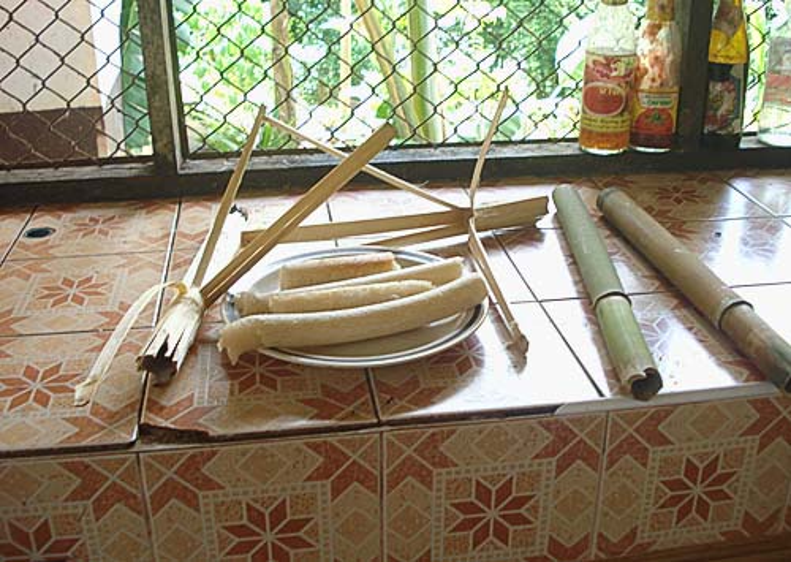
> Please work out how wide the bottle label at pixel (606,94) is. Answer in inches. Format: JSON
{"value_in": 2.3}
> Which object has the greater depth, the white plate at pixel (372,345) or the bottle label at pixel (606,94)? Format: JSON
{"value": "bottle label"}
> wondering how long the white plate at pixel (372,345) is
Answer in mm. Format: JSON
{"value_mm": 236}
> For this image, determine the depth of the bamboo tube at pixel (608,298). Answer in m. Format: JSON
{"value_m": 1.564}
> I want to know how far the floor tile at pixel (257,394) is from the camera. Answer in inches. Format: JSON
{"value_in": 57.1}
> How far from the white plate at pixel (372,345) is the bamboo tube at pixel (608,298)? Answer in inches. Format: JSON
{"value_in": 9.9}
